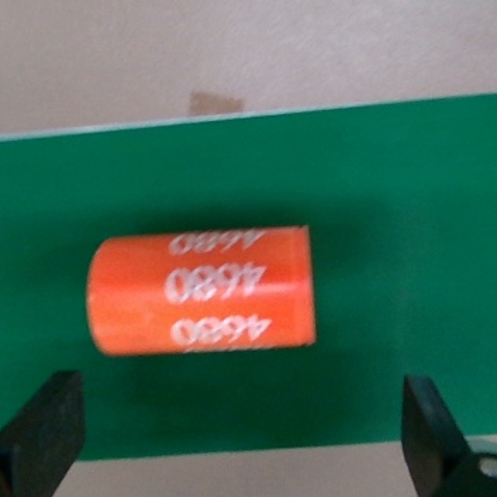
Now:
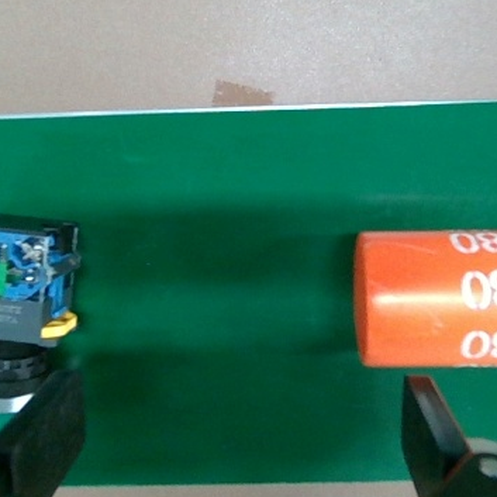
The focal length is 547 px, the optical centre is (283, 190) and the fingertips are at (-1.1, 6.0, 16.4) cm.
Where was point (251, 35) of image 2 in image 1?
[220, 49]
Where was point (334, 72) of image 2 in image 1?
[298, 77]
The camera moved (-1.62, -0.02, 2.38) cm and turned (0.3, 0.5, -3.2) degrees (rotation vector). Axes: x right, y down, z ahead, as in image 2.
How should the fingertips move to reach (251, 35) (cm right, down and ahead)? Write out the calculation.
In image 1: (220, 49)
Lens distortion: small
Corrected for the turn = (220, 49) rotated by (-0.3, -0.5, 3.2) degrees = (223, 48)
Shift in x = 223 - 251 = -28 px
Pixels from centre = 223 - 283 = -60 px
Depth = (focal length * move right - pixels from centre * move ahead) / shift = (547 * (-1.62) - (-60) * 2.38) / (-28) = (-886.14 - (-142.8)) / (-28) = -743.34 / (-28) = 26.5 cm
Right of the camera = (x - centre x) * depth / focal length = (251 - 283) * 26.5 / 547 = -1.6 cm
Down from the camera = (y - centre y) * depth / focal length = (35 - 190) * 26.5 / 547 = -7.5 cm
From the fingertips = (right, down, depth) - fingertips = (-1.6, -7.5, 26.5) - (-1.1, 6.0, 16.4) = (-0.5, -13.5, 10.1) cm
If I closed now, would that point be between the fingertips? no
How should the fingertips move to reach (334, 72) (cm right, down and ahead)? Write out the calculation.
In image 1: (298, 77)
Lens distortion: small
Corrected for the turn = (298, 77) rotated by (-0.3, -0.5, 3.2) degrees = (299, 81)
Shift in x = 299 - 334 = -35 px
Pixels from centre = 299 - 283 = 16 px
Depth = (focal length * move right - pixels from centre * move ahead) / shift = (547 * (-1.62) - 16 * 2.38) / (-35) = (-886.14 - 38.08) / (-35) = -924.22 / (-35) = 26.4 cm
Right of the camera = (x - centre x) * depth / focal length = (334 - 283) * 26.4 / 547 = 2.5 cm
Down from the camera = (y - centre y) * depth / focal length = (72 - 190) * 26.4 / 547 = -5.7 cm
From the fingertips = (right, down, depth) - fingertips = (2.5, -5.7, 26.4) - (-1.1, 6.0, 16.4) = (3.6, -11.7, 10.0) cm
If I closed now, would that point be between the fingertips? no
